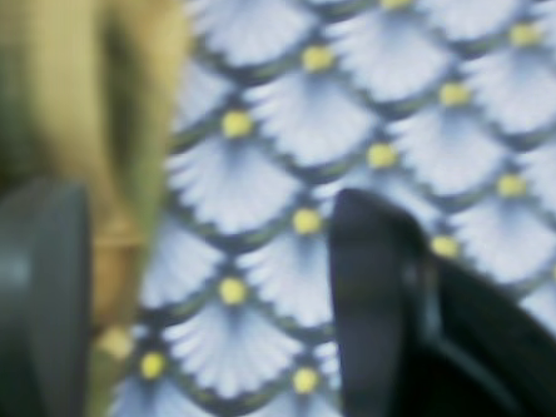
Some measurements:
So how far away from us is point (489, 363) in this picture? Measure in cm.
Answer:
~7.5cm
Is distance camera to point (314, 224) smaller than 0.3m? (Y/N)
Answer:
Y
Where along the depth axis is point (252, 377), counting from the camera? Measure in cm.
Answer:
~16.5cm
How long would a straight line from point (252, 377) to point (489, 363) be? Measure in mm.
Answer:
~97mm
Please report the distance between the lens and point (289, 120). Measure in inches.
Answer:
~6.8in
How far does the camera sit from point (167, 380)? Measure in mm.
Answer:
~157mm
